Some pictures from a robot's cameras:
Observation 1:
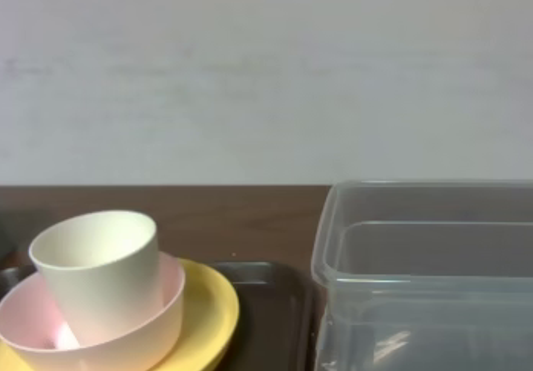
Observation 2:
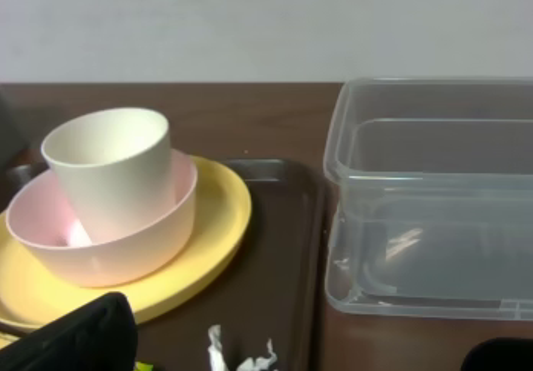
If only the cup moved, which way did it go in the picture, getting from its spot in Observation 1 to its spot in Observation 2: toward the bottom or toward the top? toward the top
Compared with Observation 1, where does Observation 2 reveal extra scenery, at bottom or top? bottom
